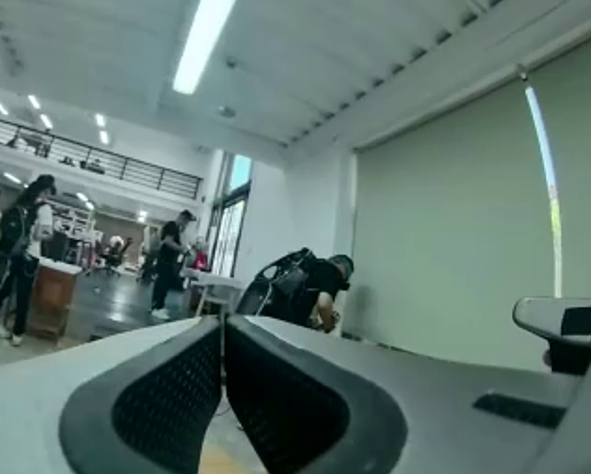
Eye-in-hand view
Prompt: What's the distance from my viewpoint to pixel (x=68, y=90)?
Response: Somewhere near 2.27 m.

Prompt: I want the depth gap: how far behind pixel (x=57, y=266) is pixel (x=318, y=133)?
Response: The gap is 1.09 m.

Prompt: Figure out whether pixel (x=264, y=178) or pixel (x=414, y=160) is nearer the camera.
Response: Pixel (x=414, y=160) is closer.

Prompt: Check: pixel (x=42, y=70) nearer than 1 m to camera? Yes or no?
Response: No

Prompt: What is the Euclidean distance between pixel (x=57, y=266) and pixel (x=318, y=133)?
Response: Around 3.14 m, point to point.

